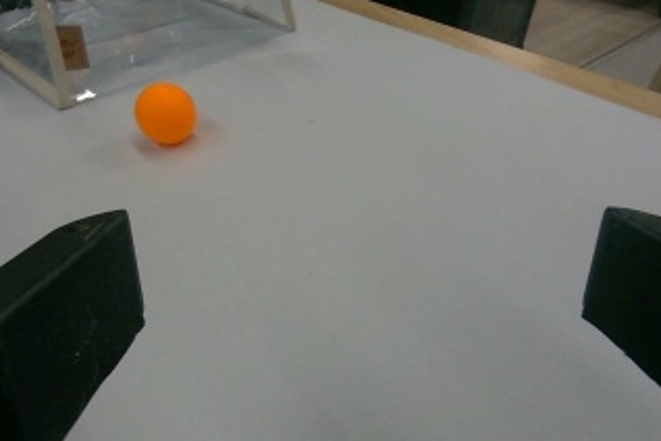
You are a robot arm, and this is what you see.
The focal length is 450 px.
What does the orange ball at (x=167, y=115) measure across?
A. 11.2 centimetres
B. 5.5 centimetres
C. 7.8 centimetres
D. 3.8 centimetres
D. 3.8 centimetres

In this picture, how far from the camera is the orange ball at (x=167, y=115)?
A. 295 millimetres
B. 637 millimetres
A. 295 millimetres

